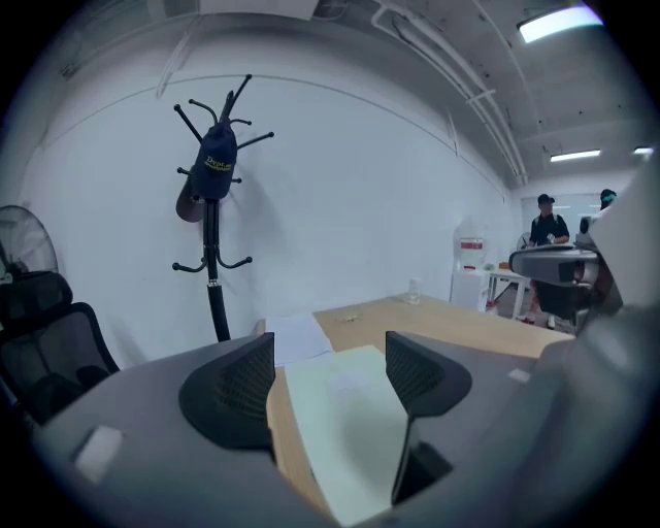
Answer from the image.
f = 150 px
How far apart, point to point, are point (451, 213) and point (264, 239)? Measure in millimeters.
1542 millimeters.
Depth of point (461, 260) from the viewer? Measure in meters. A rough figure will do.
1.22 meters.
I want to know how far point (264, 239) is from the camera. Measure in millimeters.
656 millimeters.
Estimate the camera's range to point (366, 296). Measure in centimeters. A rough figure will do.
89 centimeters.
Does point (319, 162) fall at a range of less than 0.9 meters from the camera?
Yes.
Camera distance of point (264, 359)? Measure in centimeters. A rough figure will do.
7 centimeters.
